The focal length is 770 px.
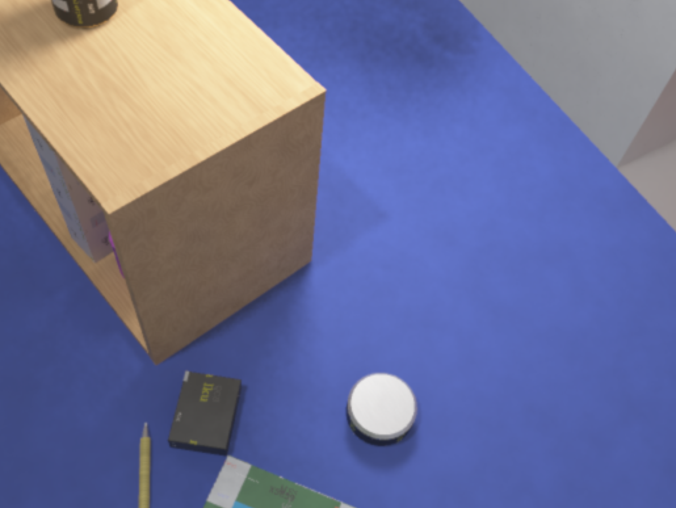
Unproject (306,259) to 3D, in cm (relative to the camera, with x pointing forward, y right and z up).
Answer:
(106.1, -4.3, -0.7)

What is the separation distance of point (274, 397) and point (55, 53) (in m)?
0.469

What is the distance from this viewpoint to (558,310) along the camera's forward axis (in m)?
1.063

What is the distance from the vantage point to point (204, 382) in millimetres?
941

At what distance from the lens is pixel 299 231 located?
98.6cm

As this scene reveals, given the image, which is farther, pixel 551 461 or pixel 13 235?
pixel 13 235

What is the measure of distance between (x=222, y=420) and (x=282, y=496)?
0.418ft

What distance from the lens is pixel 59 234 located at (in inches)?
41.49

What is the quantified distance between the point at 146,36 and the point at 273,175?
0.196m

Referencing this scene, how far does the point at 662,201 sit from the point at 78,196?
1566 millimetres

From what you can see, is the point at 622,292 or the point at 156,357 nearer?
the point at 156,357

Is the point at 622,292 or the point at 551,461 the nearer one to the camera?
the point at 551,461

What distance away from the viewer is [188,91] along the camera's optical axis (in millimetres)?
781

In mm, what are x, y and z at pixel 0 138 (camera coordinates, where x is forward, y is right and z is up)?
(1133, -491, 168)

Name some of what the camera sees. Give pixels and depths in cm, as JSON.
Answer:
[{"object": "box", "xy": [205, 414], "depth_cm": 92.0}, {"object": "marker", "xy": [143, 490], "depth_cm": 88.3}, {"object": "can", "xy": [381, 408], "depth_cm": 93.1}]

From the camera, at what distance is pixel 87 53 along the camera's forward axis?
0.798 m

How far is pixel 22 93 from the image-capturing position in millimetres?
763

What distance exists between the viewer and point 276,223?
927 mm
